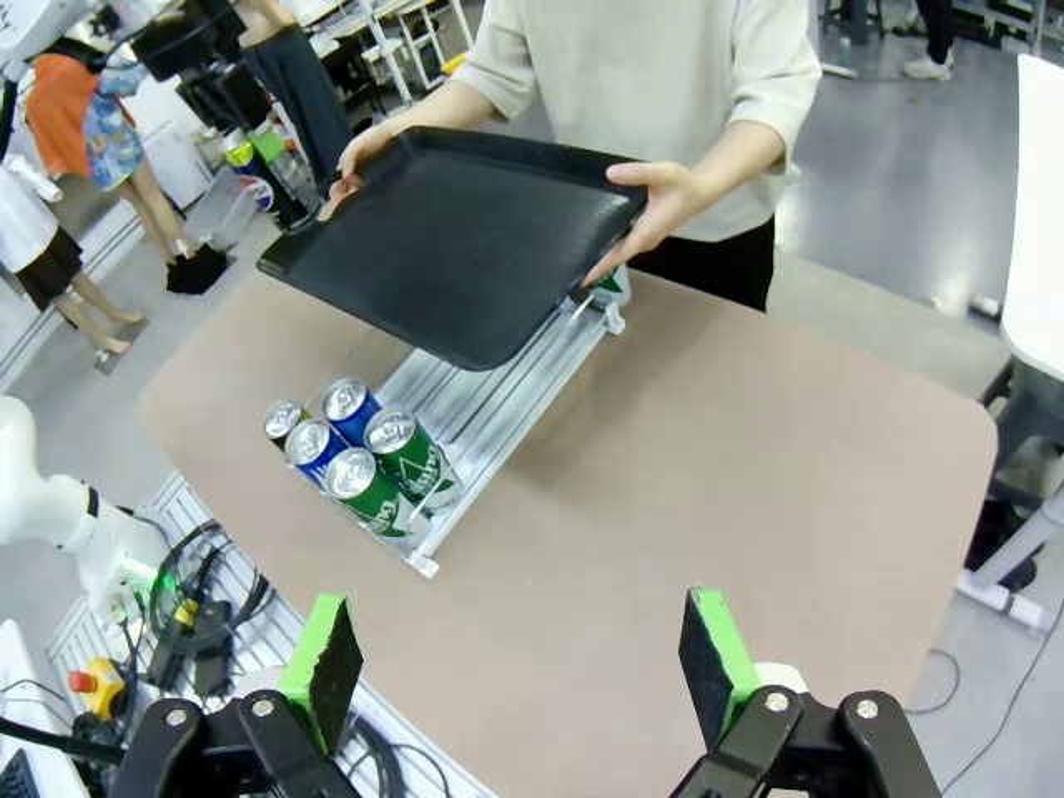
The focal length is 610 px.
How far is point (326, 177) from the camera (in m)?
2.483
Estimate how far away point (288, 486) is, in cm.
72.9
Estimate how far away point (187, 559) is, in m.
0.880
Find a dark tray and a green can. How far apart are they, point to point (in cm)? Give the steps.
Dark tray: at (471, 231), depth: about 60.3 cm
Green can: at (356, 482), depth: about 52.1 cm
Offset across the image: about 26.6 cm
Depth offset = 60.3 - 52.1 = 8.2 cm
Straight-line distance = sqrt(offset across the image^2 + depth offset^2) = sqrt(26.6^2 + 8.2^2) = 27.8 cm
